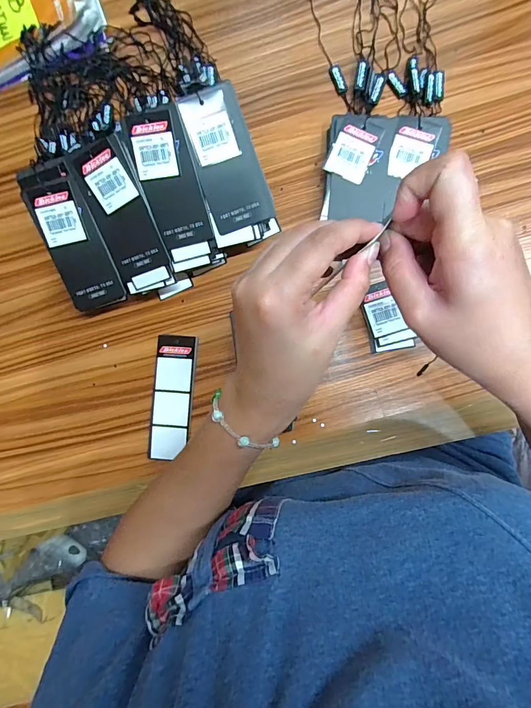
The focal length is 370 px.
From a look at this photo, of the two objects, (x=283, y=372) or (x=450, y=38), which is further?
(x=450, y=38)

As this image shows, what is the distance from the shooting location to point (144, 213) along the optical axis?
1.069 feet

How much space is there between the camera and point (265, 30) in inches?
14.87

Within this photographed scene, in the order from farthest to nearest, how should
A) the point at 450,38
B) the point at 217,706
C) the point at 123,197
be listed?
the point at 450,38 > the point at 123,197 > the point at 217,706

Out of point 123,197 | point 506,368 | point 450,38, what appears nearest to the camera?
point 506,368

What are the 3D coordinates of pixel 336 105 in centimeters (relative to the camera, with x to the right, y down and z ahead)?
(6.9, -24.2, 36.5)

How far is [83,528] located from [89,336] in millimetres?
285

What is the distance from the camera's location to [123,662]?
0.20 meters

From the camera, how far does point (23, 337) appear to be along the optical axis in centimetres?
38.9

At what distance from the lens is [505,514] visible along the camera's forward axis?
20.7 cm

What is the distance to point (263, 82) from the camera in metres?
0.37

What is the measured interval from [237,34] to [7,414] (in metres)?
0.45

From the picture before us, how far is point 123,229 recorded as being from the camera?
33.2cm

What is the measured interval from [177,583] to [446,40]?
505 mm

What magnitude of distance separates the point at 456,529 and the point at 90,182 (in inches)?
14.43

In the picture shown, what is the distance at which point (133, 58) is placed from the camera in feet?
1.27

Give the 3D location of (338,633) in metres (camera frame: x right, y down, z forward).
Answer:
(0.034, 0.131, 0.175)

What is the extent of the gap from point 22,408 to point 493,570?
41.5 centimetres

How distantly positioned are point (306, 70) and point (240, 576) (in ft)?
1.44

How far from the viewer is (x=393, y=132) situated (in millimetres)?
330

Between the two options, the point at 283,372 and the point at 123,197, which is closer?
the point at 283,372

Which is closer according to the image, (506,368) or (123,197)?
(506,368)

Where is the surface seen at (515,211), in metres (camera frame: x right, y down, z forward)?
(0.229, -0.130, 0.342)
